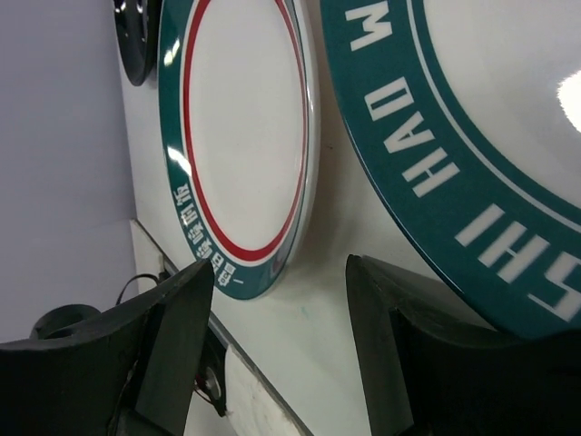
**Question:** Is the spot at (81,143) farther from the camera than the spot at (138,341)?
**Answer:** Yes.

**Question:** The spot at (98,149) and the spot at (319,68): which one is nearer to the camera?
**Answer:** The spot at (319,68).

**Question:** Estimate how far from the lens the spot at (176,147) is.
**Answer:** 27.9 cm.

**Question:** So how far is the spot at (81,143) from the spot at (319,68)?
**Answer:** 51.5 cm.

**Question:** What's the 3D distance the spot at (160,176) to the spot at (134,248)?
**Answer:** 25.3 cm.

